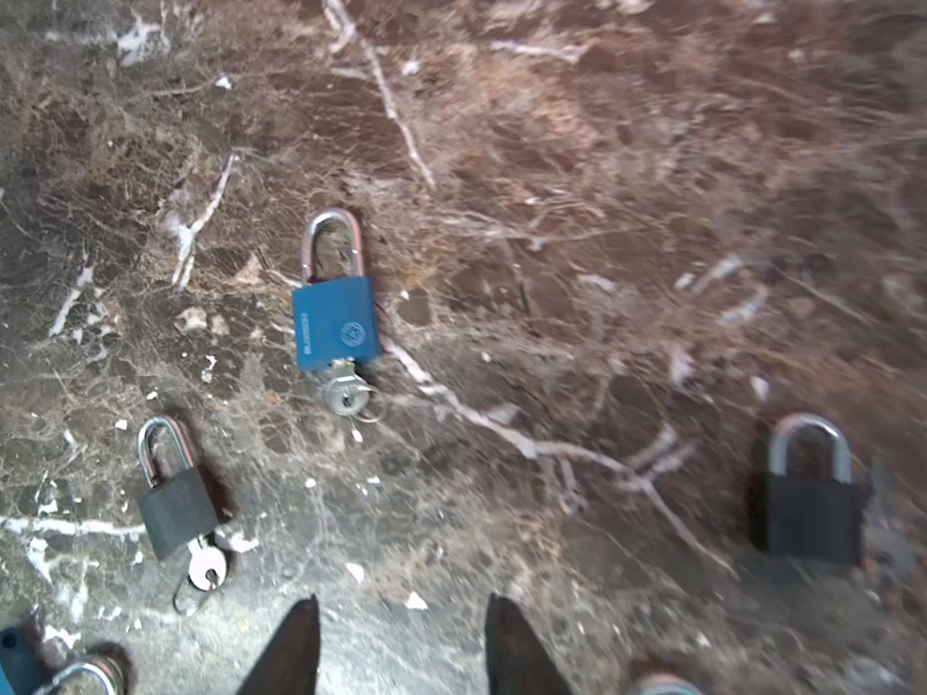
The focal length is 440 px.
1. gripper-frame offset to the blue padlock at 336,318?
Left: 25 mm, up: 21 mm and forward: 120 mm
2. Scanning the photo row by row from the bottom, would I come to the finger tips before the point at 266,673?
No
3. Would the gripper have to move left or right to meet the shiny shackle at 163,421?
Left
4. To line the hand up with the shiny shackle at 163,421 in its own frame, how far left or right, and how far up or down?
Left: 107 mm and down: 23 mm
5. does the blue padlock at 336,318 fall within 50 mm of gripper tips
No
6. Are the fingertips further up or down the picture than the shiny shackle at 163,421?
Down
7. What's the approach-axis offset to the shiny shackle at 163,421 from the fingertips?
112 mm
